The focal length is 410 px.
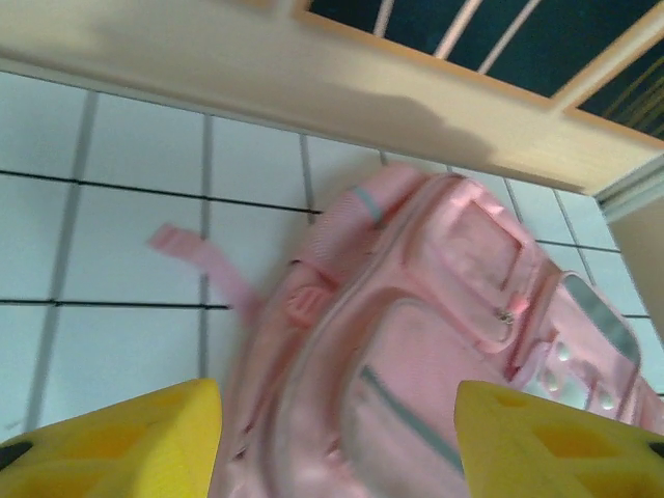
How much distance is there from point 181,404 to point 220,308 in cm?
25.0

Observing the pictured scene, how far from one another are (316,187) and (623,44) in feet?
1.14

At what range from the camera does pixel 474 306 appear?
0.33m

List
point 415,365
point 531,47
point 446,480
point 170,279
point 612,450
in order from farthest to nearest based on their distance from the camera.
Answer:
point 531,47 → point 170,279 → point 415,365 → point 446,480 → point 612,450

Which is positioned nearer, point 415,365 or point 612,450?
point 612,450

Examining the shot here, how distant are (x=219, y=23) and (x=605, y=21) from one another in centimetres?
36.6

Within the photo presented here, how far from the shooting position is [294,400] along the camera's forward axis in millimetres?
236

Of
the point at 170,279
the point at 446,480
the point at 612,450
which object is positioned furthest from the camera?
the point at 170,279

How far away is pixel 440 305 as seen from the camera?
319 millimetres

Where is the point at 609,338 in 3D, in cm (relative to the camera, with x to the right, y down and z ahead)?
(27.1, 8.5, 39.4)

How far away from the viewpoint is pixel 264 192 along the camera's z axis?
0.39 metres

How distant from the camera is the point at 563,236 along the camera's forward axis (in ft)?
1.85

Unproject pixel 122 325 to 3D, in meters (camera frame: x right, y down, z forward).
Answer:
(-0.147, 0.052, 0.289)

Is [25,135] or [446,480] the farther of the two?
[25,135]

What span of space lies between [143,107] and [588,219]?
2.010 feet

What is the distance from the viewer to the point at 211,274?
332 mm

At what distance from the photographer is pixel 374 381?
25.8 cm

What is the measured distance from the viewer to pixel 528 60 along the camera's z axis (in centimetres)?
42.5

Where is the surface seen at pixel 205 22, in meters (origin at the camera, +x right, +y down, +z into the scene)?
(-0.107, -0.198, 0.351)

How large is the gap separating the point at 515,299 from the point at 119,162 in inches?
14.11

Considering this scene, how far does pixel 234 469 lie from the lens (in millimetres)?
231

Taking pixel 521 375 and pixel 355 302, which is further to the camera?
pixel 521 375

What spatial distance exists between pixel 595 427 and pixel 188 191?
343mm
